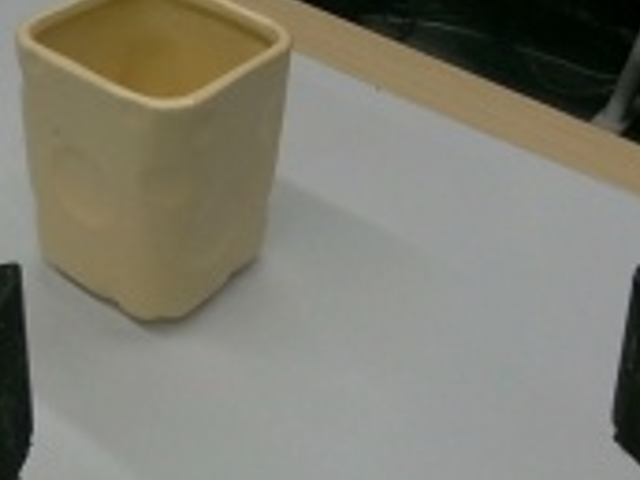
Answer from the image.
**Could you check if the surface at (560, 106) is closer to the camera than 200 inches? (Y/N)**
Y.

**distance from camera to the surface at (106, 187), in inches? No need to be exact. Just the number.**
11

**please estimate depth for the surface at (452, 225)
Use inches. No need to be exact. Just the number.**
16

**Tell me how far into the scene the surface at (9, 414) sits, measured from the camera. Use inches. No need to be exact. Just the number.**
3

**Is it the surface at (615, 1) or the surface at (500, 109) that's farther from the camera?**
surface at (615, 1)

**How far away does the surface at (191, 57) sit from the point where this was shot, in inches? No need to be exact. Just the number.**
13

